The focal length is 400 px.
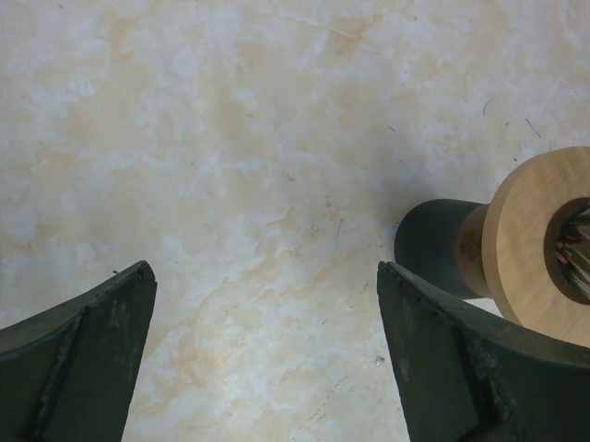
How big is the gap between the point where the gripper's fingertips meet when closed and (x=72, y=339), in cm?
7.7

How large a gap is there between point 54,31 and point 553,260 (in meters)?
0.38

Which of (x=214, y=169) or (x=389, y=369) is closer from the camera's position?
(x=214, y=169)

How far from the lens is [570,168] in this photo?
0.23 m

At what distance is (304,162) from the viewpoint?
13.57 inches

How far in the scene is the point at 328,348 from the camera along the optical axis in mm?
341

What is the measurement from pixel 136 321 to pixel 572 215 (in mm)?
231

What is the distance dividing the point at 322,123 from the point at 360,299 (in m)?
0.16

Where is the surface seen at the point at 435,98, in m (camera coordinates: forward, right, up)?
(0.382, 0.131, 0.114)

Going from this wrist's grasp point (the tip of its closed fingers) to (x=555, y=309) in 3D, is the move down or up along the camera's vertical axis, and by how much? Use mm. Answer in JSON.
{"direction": "down", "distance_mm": 29}

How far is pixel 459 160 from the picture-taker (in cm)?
38.5

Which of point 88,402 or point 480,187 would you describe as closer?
point 88,402

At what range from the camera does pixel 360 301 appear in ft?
1.15

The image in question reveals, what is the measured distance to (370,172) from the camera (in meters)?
0.36

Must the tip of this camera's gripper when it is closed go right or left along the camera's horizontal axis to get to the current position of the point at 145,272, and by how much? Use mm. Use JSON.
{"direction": "left", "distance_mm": 40}

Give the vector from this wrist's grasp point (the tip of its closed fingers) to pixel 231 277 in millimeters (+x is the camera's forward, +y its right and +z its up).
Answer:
(174, -41, -27)

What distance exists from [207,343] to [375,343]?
145mm

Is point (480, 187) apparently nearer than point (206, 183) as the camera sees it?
No

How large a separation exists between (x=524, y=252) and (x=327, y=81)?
215 millimetres

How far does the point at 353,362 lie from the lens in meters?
0.35

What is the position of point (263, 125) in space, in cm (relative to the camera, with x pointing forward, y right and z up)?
(33.7, -2.8, 8.1)

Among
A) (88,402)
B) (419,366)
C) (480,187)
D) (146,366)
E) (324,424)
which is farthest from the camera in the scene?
(480,187)

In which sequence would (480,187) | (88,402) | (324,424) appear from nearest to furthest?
(88,402), (324,424), (480,187)

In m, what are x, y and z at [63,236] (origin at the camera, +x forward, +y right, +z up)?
(0.291, -0.178, -0.012)

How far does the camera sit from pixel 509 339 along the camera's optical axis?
3.21 inches

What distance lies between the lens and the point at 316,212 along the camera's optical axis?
1.132 ft

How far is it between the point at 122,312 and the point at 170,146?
22.9cm
